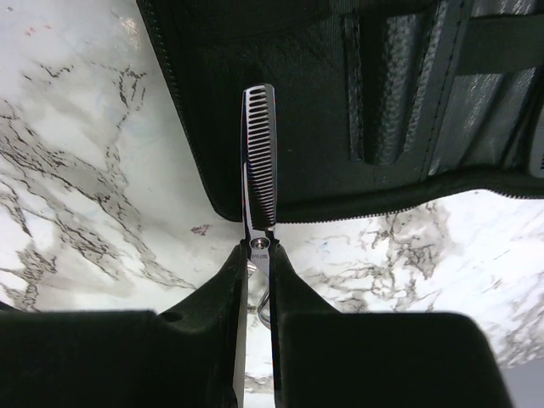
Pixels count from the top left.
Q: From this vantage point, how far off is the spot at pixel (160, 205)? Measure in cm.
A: Maybe 13.8 centimetres.
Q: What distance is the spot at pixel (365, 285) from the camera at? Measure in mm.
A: Estimated at 211 millimetres.
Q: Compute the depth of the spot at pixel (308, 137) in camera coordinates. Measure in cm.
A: The depth is 12.3 centimetres.
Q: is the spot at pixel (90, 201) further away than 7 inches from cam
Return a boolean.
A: false
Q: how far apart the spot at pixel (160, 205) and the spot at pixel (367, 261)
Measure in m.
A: 0.119 metres or so.
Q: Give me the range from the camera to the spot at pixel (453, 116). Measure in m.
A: About 0.124 metres from the camera.
